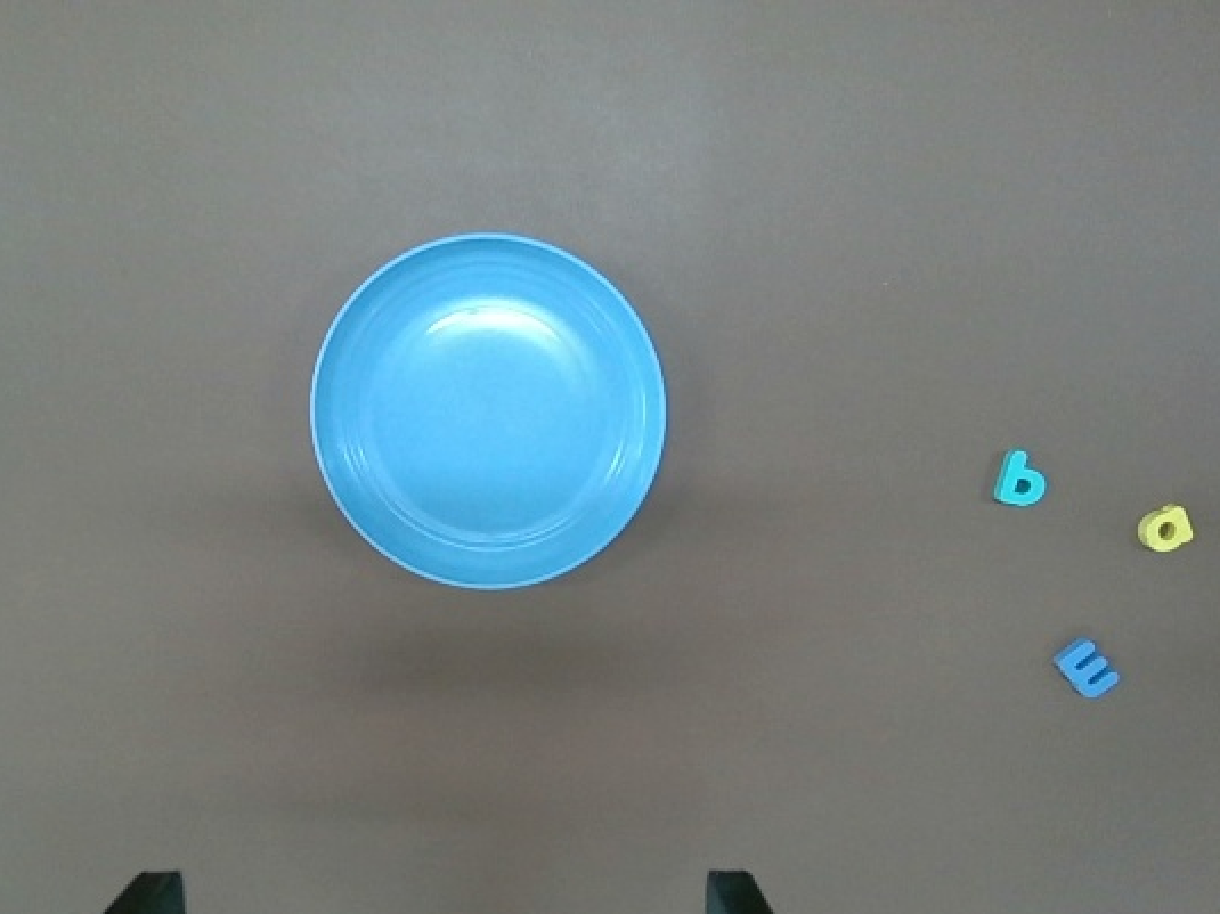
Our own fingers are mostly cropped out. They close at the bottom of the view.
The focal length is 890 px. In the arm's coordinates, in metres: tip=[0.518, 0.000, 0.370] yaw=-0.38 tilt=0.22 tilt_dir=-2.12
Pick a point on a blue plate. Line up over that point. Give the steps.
Blue plate: at (489, 388)
Going straight down, the gripper lands at: (508, 473)
Gap right in the image ≈ -0.010 m
Gap up in the image ≈ 0.050 m
Image right, in the arm's axes = (cos(yaw), sin(yaw)) = (cos(-0.38), sin(-0.38)) = (0.929, -0.371)
Image up, in the arm's axes = (-sin(yaw), cos(yaw)) = (0.371, 0.929)
Move = gap right × image right + gap up × image up = -0.010 × (0.929, -0.371) + 0.050 × (0.371, 0.929) = (0.009, 0.050) m
New position = tip + move = (0.518, 0.000) + (0.009, 0.050) = (0.527, 0.050) m
Distance to move = √(0.009² + 0.050²) = 0.051 m
Lined up before the move (within 0.02 m)? 0.051 ≥ 0.02, so no
